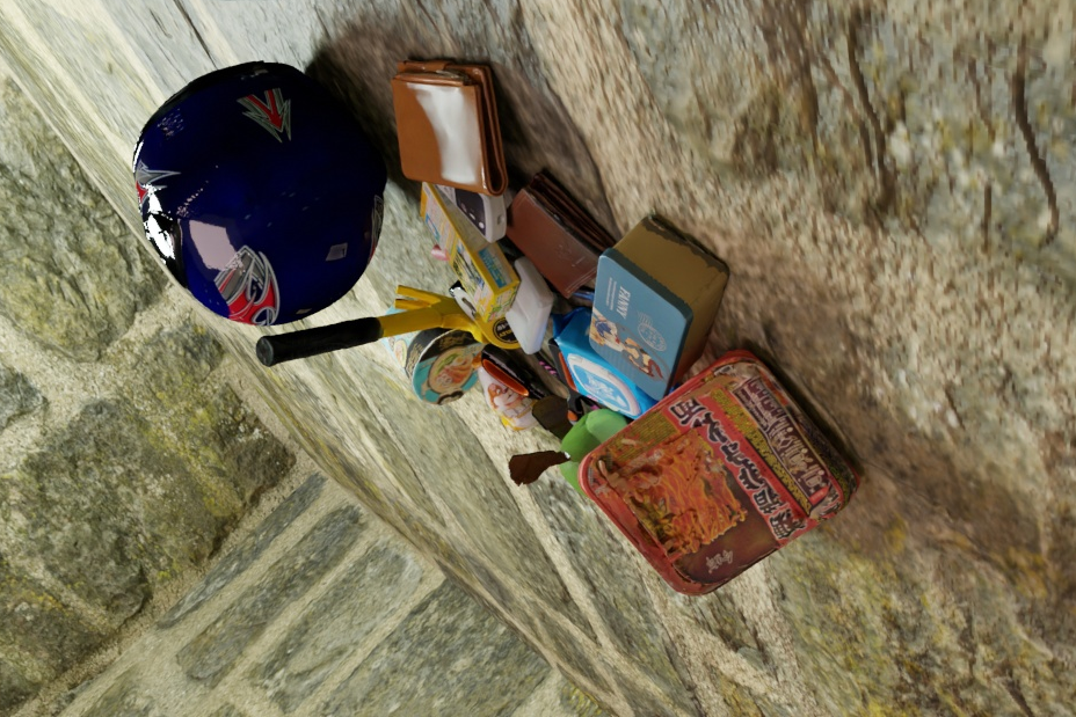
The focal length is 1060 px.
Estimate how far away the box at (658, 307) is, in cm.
85.0
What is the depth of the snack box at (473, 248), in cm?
104.5
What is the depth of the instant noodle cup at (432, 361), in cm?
135.3
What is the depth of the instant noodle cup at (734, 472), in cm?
88.8
